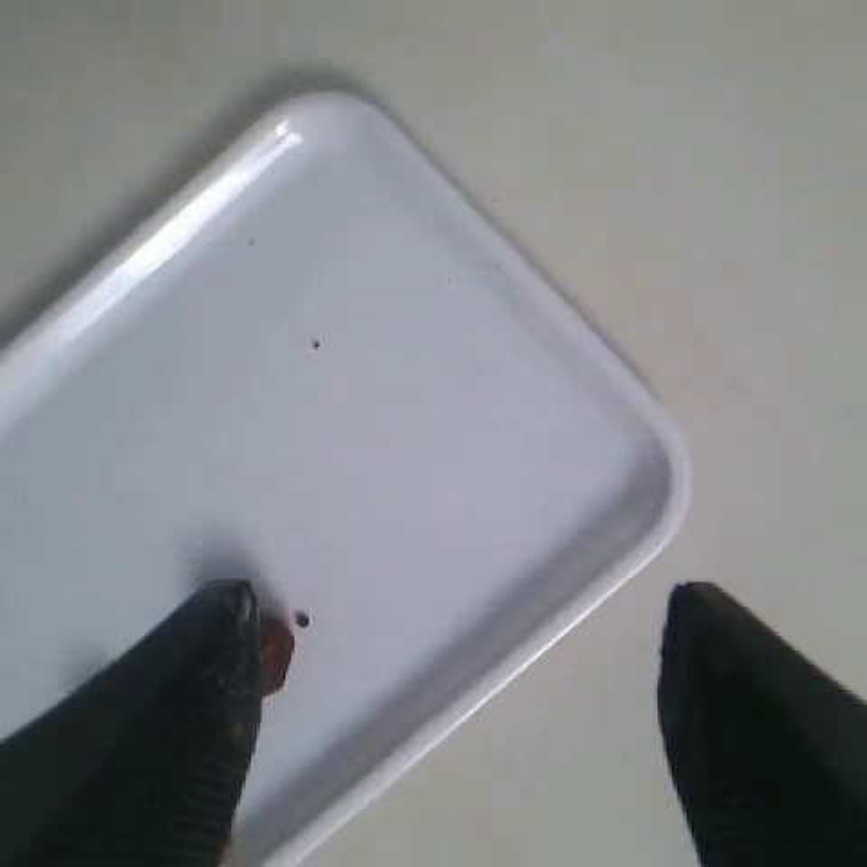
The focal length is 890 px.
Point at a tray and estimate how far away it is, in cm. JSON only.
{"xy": [425, 452], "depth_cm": 28.5}
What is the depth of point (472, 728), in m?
0.275
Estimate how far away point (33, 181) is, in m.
0.327
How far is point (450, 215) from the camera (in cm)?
29.5
